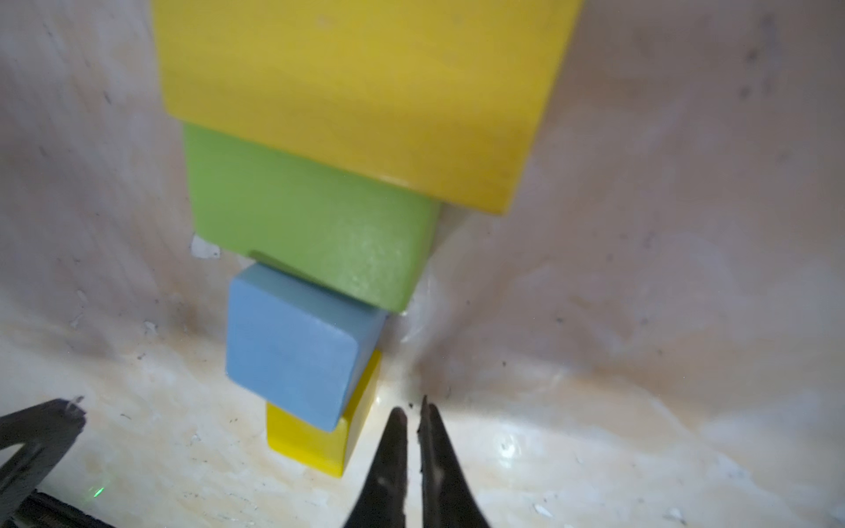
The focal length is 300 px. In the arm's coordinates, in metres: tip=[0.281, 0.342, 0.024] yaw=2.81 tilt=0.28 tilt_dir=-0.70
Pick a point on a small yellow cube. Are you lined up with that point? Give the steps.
Small yellow cube: at (311, 448)
Where the gripper would land: (420, 403)
Error right in the picture ≈ -0.024 m
Error up in the picture ≈ 0.005 m, after correcting for the viewing angle (in raw pixels, the point is below the landing spot)
Picture right, in the arm's axes = (cos(yaw), sin(yaw)) = (cos(2.81), sin(2.81)) = (-0.946, 0.326)
Picture up, in the arm's axes = (-sin(yaw), cos(yaw)) = (-0.326, -0.946)
Move = error right * picture right + error up * picture up = -0.024 * (-0.946, 0.326) + 0.005 * (-0.326, -0.946) = (0.021, -0.013) m
Target = tip + move = (0.281, 0.342) + (0.021, -0.013) = (0.302, 0.329) m
Length of the move = sqrt(0.021^2 + (-0.013)^2) = 0.025 m
Lined up (within 0.02 m)? 0.025 >= 0.02, so no
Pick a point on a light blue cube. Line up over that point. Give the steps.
Light blue cube: at (293, 338)
Where the gripper would land: (420, 403)
Error right in the picture ≈ -0.020 m
Error up in the picture ≈ 0.043 m
Picture right, in the arm's axes = (cos(yaw), sin(yaw)) = (cos(2.81), sin(2.81)) = (-0.946, 0.326)
Picture up, in the arm's axes = (-sin(yaw), cos(yaw)) = (-0.326, -0.946)
Move = error right * picture right + error up * picture up = -0.020 * (-0.946, 0.326) + 0.043 * (-0.326, -0.946) = (0.005, -0.047) m
Target = tip + move = (0.281, 0.342) + (0.005, -0.047) = (0.286, 0.295) m
Length of the move = sqrt(0.005^2 + (-0.047)^2) = 0.047 m
Lined up to begin with (within 0.02 m)? 0.047 >= 0.02, so no
